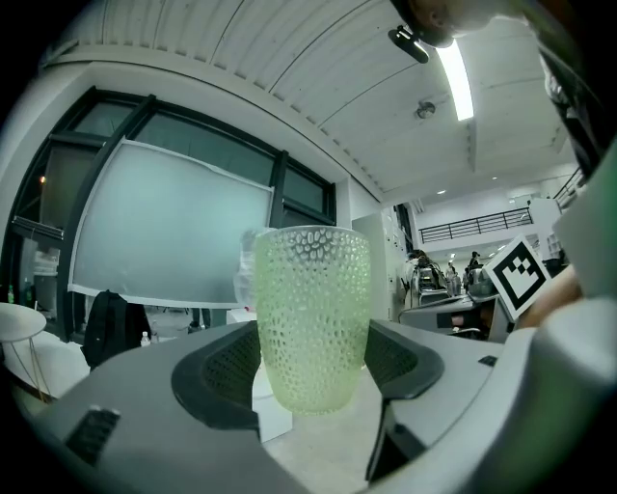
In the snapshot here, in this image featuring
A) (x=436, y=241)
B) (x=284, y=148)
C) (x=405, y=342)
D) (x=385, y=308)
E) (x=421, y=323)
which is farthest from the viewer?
(x=436, y=241)

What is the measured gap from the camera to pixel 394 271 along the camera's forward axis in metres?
1.511

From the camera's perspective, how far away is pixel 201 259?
985 mm

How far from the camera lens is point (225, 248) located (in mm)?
1129

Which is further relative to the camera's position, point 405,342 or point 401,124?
point 401,124

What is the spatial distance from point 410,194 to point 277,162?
243.3cm

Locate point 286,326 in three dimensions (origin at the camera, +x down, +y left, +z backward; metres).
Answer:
(0.048, 0.014, -0.081)

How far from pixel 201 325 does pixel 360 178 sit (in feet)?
9.171

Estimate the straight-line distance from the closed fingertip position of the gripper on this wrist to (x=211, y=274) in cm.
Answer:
121.8

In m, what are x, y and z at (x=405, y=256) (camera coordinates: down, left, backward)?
(0.132, -1.388, -1.884)

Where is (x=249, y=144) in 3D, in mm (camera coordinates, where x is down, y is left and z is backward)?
(-1221, 715, -1443)

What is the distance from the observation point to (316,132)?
5.193 feet

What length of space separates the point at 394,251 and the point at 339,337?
6.020 feet

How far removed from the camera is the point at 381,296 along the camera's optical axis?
4.435ft

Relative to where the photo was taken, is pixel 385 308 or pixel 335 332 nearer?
pixel 335 332

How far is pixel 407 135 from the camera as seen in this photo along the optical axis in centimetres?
142.3

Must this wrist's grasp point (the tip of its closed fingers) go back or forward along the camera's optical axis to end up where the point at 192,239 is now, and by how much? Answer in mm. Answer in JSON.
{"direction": "forward", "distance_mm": 846}

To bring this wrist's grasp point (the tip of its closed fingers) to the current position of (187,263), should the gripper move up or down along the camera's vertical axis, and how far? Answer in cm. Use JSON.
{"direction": "down", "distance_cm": 7.4}

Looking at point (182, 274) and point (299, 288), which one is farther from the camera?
point (182, 274)

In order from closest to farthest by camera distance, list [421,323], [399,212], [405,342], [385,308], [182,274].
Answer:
[405,342] → [421,323] → [182,274] → [385,308] → [399,212]

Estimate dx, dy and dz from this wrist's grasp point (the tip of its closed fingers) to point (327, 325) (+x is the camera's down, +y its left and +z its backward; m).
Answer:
(-0.009, -0.002, 0.033)

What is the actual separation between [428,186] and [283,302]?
3191mm

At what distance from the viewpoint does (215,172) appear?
44.41 inches

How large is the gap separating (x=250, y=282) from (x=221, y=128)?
169.0 centimetres

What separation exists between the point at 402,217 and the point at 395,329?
21.281ft

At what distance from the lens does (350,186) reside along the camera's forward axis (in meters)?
2.024

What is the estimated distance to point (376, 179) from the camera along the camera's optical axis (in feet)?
8.025
